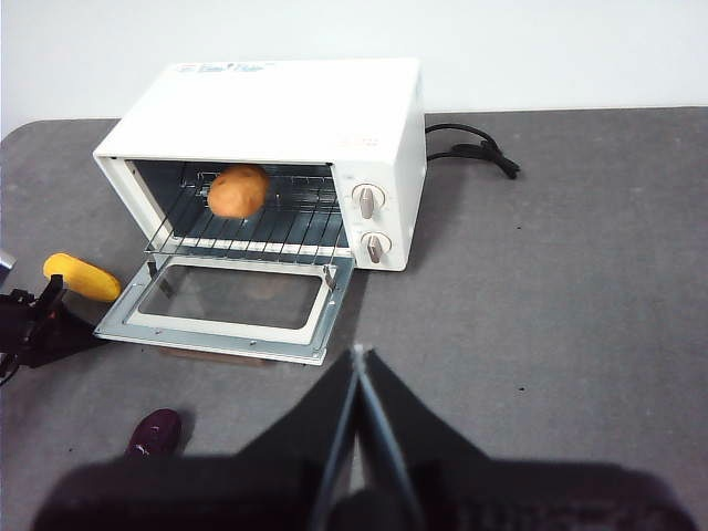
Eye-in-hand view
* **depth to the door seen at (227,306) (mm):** 665
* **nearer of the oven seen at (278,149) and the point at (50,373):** oven seen at (278,149)
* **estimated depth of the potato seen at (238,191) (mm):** 603
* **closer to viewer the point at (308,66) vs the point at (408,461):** point at (408,461)
